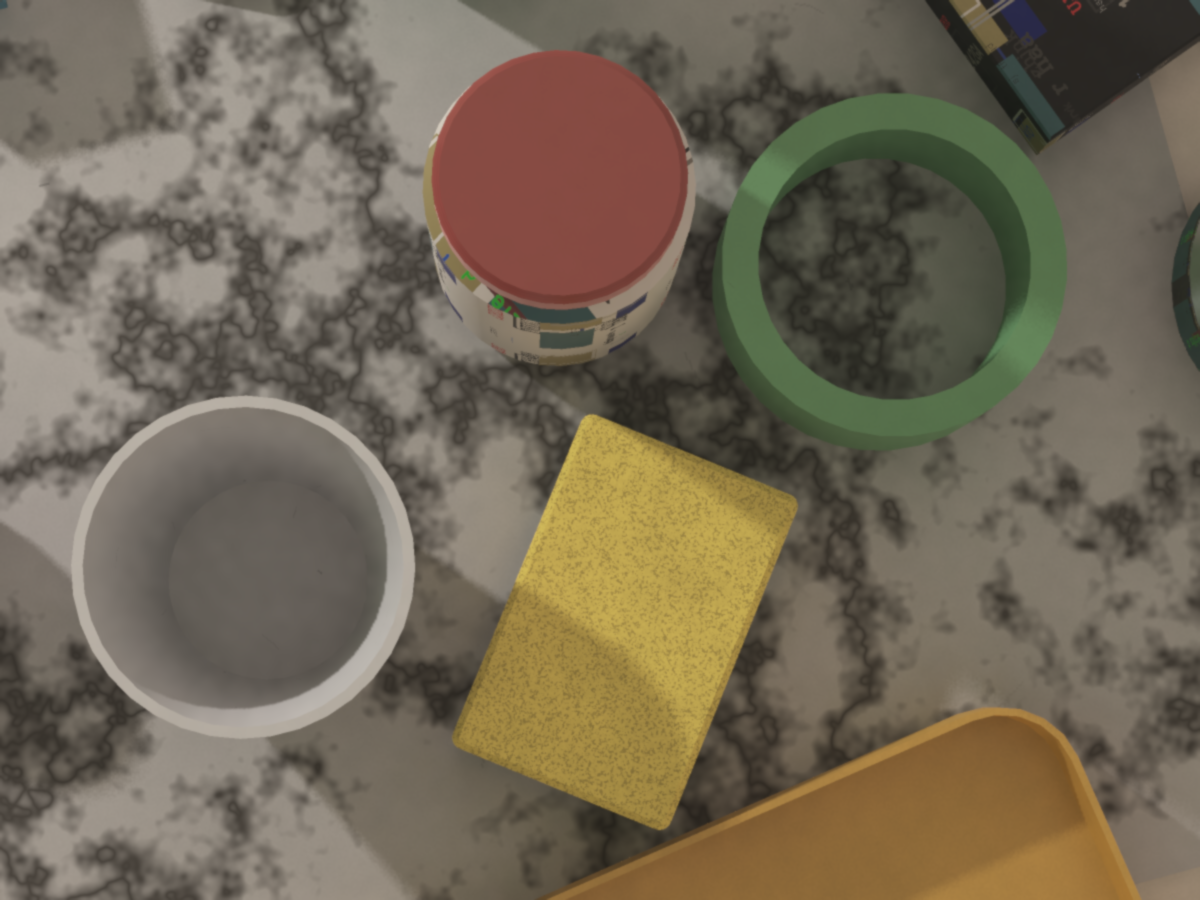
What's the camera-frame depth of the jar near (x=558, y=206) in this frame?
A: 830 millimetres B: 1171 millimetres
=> A: 830 millimetres
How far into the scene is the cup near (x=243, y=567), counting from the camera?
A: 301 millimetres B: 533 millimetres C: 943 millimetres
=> C: 943 millimetres
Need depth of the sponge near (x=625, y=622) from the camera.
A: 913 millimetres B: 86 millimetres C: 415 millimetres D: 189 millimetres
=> A: 913 millimetres
